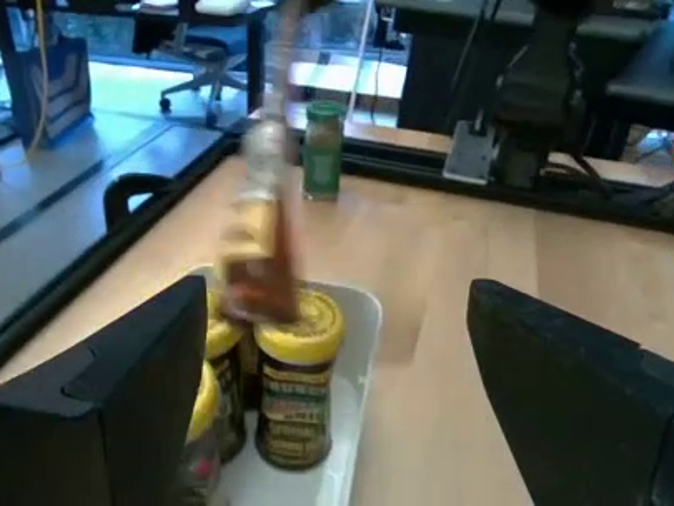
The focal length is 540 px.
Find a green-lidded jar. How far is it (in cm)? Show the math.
Pixel: (322, 148)
Opposite edges: (319, 198), (324, 100)
Apparent size = √((324 − 319)² + (198 − 100)²) = 98 px
True size ≈ 11.2 cm
Distance from the camera = focal length × true size ÷ apparent size = 540 × 11.2 ÷ 98 = 61.7 cm
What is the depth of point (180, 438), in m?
0.090
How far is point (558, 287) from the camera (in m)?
0.497
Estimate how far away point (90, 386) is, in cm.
6.3
